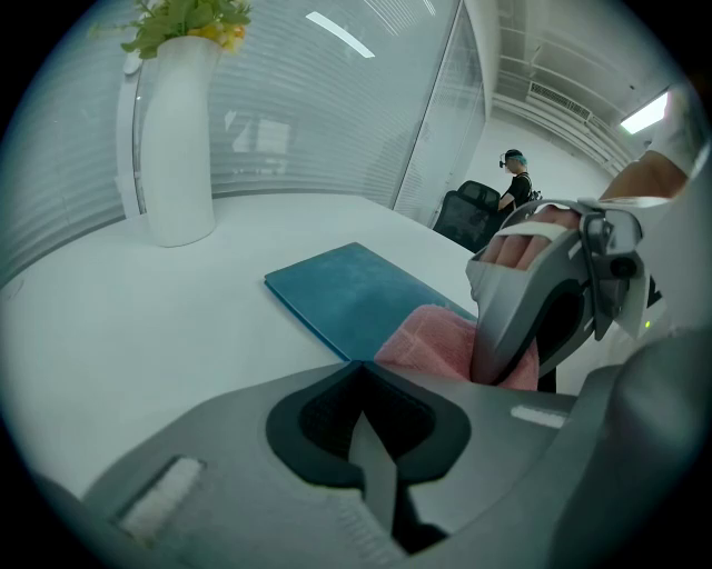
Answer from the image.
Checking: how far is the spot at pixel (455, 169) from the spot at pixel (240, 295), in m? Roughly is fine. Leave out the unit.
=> 2.22
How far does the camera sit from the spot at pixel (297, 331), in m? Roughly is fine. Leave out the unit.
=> 0.13
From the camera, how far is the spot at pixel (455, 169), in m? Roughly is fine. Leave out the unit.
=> 1.51
